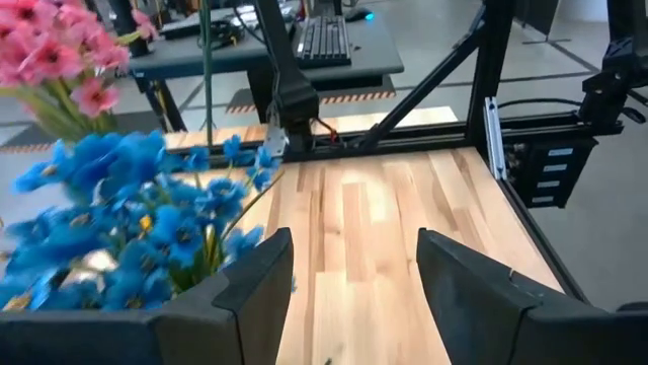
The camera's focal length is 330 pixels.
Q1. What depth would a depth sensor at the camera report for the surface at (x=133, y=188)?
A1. approx. 0.17 m

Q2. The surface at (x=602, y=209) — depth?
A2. approx. 1.56 m

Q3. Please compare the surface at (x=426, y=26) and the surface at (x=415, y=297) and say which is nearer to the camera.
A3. the surface at (x=415, y=297)

